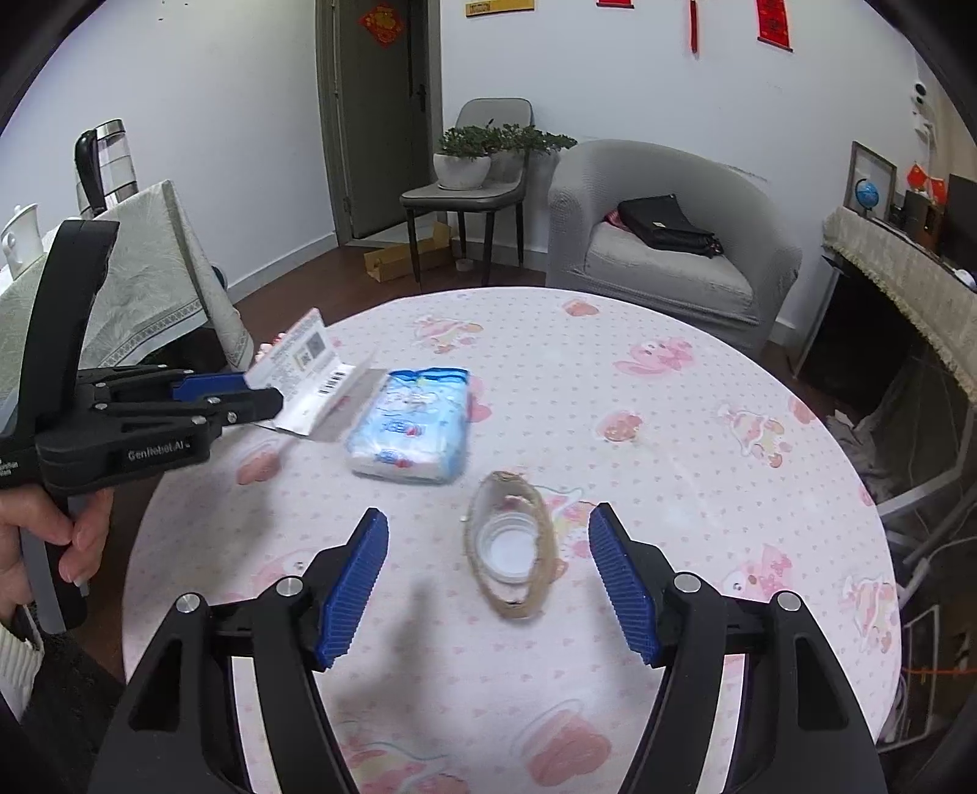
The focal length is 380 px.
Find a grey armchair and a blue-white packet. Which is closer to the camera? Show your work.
Grey armchair: at (731, 296), depth ≈ 80.0 cm
Blue-white packet: at (412, 433), depth ≈ 18.4 cm
Comparison: 18.4 < 80.0
Answer: blue-white packet
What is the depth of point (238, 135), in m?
1.194
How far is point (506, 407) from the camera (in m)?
0.228
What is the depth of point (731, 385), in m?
0.244
